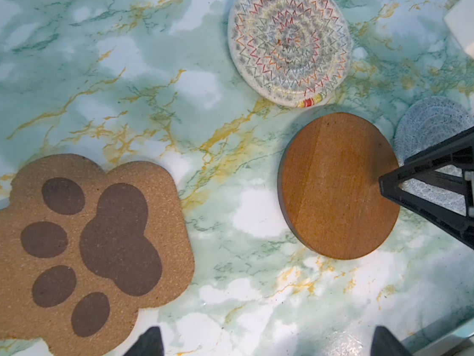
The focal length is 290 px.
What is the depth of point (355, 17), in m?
0.259
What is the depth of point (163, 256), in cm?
19.2
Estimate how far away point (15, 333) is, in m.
0.168
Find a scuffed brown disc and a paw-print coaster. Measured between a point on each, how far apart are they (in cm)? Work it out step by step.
Scuffed brown disc: at (339, 216), depth ≈ 22.6 cm
Paw-print coaster: at (82, 255), depth ≈ 18.0 cm
Gap across the image ≈ 17.6 cm
Depth gap = 22.6 - 18.0 = 4.6 cm
Straight-line distance = √(gap across the image² + depth gap²) = √(17.6² + 4.6²) = 18.2 cm
